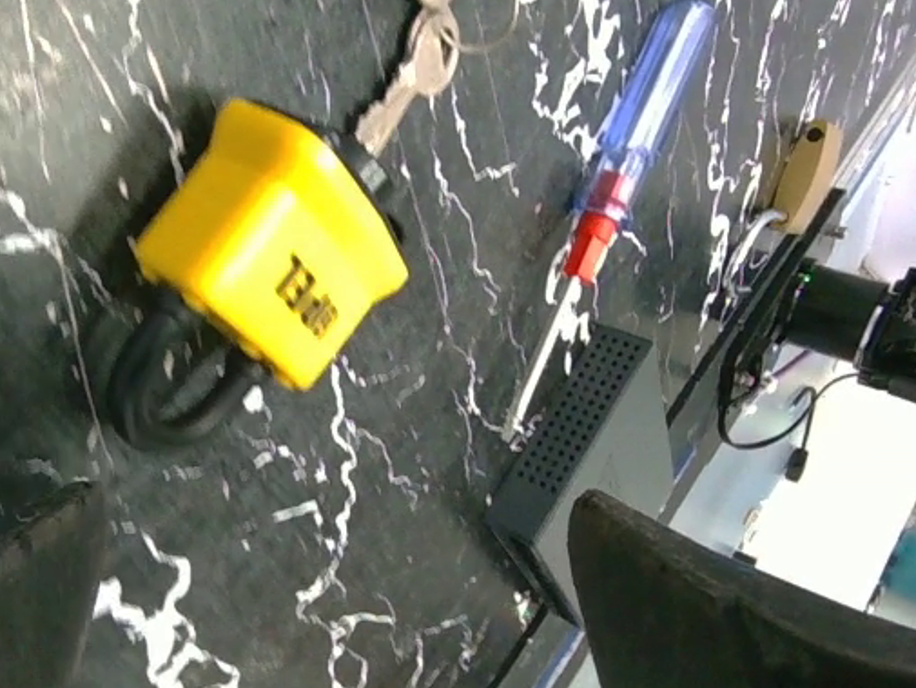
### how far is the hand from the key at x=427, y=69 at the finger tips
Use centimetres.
approximately 10.6 cm

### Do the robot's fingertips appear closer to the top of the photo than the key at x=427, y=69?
no

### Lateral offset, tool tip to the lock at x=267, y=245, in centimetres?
1.1 cm left

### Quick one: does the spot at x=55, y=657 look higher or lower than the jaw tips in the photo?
lower

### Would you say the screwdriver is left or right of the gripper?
right

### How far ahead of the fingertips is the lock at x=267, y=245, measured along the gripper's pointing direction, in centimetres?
approximately 2.5 cm

